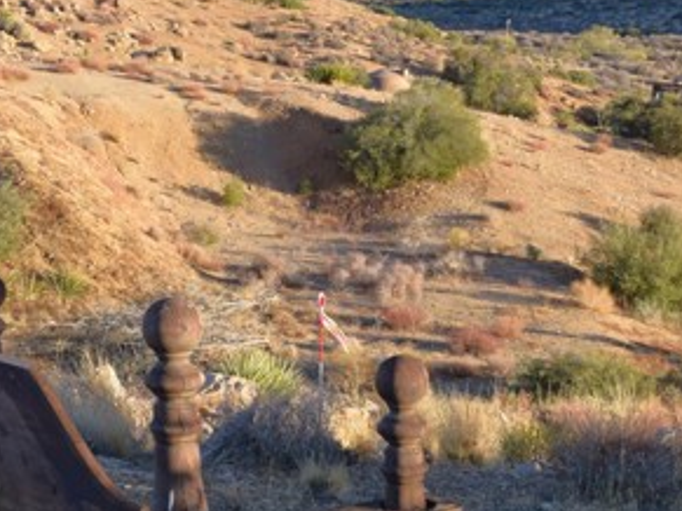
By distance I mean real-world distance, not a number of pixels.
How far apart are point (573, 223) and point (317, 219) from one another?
13.7 ft

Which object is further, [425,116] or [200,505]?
[425,116]

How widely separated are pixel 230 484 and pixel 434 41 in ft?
128

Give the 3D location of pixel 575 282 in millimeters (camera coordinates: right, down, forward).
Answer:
(3449, 402, 21007)

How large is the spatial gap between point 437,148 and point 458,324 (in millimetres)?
5903

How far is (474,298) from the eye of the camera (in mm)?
19814

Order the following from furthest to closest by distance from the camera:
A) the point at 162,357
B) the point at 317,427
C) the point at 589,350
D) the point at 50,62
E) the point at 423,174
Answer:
the point at 50,62, the point at 423,174, the point at 589,350, the point at 317,427, the point at 162,357

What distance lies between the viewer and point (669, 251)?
20586 millimetres

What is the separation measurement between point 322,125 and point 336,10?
2410cm

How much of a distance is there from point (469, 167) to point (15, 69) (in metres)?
8.73

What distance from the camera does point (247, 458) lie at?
7.97m

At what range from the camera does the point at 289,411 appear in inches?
321

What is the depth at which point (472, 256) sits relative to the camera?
21.4 meters

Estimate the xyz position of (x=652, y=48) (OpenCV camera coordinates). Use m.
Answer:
(12.61, -8.44, 58.21)

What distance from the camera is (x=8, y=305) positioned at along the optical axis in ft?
53.5

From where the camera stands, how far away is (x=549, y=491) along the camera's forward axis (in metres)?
7.54

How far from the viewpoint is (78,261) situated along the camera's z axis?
689 inches

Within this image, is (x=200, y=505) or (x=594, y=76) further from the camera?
(x=594, y=76)

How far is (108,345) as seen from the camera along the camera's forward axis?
14.6 metres

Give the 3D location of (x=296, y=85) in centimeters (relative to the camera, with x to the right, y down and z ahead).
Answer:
(-92, -347, 2847)

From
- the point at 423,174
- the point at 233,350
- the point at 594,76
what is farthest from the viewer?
the point at 594,76

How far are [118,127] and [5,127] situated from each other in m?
3.51

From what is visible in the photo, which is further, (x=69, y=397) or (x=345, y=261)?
(x=345, y=261)
